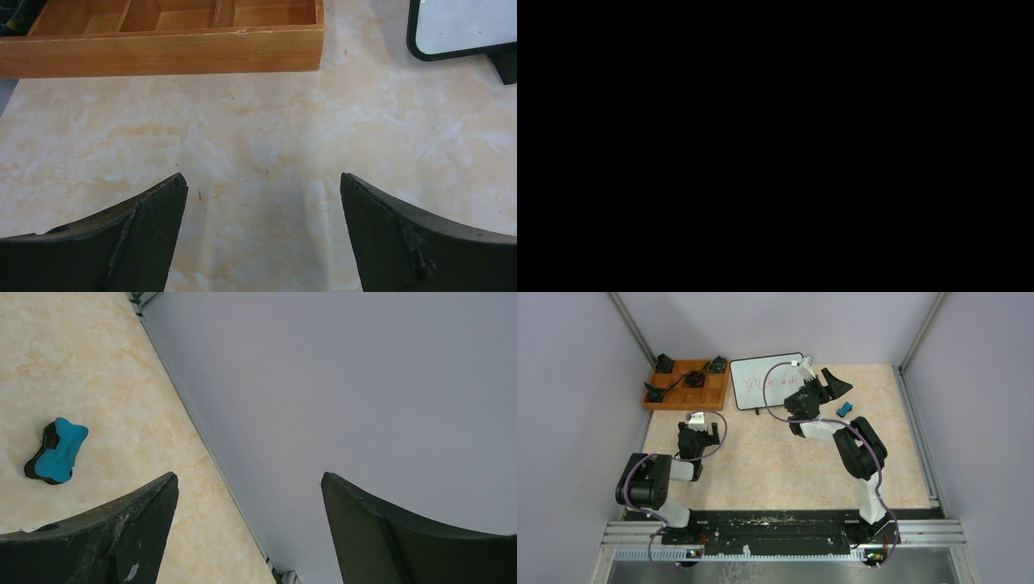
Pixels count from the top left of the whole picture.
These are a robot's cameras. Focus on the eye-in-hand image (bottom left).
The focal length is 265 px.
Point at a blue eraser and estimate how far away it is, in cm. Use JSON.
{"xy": [56, 450], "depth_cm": 28.2}
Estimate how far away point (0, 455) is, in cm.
25.8
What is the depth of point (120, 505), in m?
0.09
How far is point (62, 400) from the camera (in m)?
0.33
